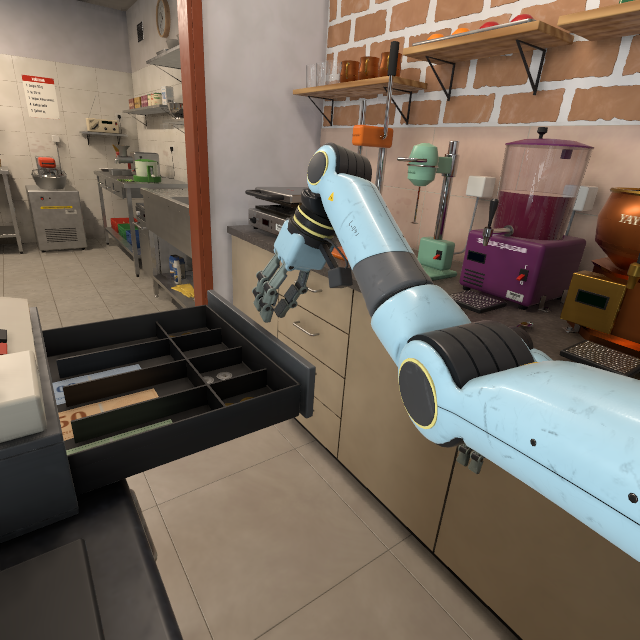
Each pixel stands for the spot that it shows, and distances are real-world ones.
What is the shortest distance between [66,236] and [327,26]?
13.030 ft

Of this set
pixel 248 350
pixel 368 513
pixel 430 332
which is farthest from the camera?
pixel 368 513

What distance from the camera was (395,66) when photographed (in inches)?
55.16

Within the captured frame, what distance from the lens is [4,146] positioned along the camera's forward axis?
4584mm

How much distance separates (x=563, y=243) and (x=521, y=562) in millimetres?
849

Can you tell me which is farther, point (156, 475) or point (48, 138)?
point (48, 138)

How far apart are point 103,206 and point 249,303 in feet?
12.768

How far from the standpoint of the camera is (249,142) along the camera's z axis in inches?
80.02

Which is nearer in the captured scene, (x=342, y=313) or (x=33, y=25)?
(x=342, y=313)

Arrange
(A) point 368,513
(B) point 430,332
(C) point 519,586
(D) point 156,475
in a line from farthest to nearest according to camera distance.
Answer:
(D) point 156,475 > (A) point 368,513 > (C) point 519,586 > (B) point 430,332

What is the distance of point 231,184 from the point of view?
2053mm

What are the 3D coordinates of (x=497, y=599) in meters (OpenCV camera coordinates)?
(0.484, 0.763, 1.116)

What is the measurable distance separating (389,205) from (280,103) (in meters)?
0.773

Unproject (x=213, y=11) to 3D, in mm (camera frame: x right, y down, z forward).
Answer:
(-456, -1320, 1749)

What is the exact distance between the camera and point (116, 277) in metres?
3.961

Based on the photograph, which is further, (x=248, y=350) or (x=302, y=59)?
(x=302, y=59)

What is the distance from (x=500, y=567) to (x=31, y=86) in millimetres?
6004

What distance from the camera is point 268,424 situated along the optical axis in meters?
0.528

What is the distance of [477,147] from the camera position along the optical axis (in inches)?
59.49

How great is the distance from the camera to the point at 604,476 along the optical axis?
19.1cm

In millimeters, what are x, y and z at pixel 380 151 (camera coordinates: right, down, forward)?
(232, -645, 1565)

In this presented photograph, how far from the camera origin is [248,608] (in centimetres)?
118.9

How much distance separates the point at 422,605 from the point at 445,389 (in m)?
1.245
